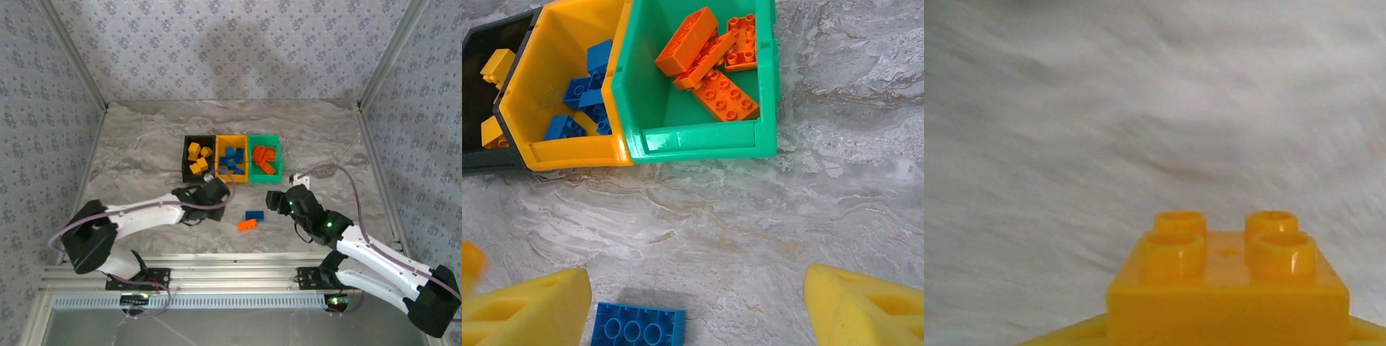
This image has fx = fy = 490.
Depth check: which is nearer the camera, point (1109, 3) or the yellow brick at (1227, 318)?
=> The yellow brick at (1227, 318)
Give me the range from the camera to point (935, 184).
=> Around 15.0cm
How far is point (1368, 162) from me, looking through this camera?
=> Around 13.9cm
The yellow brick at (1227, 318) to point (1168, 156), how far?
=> Around 9.0cm
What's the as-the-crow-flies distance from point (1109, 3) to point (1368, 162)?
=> Around 9.1cm
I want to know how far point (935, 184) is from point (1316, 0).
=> Around 12.5cm
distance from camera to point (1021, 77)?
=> Around 14.7cm
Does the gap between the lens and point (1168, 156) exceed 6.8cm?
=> Yes
